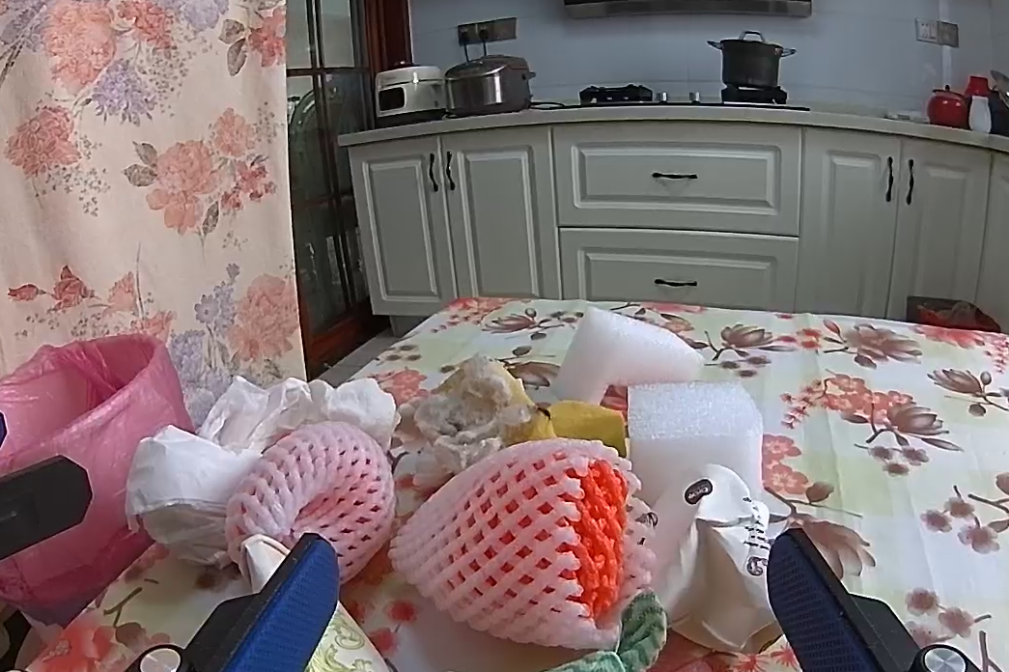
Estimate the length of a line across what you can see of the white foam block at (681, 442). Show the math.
Real span ≈ 6.6 cm
Edges: (629, 445), (762, 438)
Apparent span = √((762 - 629)² + (445 - 438)²) = 133 px
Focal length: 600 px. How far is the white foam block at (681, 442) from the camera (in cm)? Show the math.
Depth = focal length · real span / apparent span = 600 · 6.6 / 133 = 29.8 cm
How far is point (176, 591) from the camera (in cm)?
26.6
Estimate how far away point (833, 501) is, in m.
0.298
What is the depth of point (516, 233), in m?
1.868
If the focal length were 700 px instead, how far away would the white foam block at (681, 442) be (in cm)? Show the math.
Depth = focal length · real span / apparent span = 700 · 6.6 / 133 = 34.7 cm
